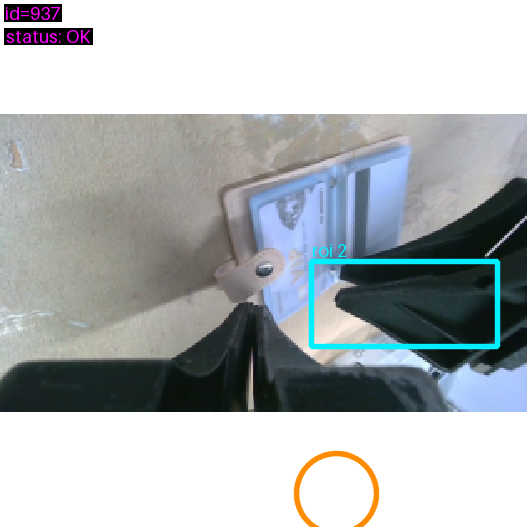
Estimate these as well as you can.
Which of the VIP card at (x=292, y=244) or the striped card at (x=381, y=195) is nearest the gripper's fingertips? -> the VIP card
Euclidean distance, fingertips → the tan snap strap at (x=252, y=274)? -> 0.8 in
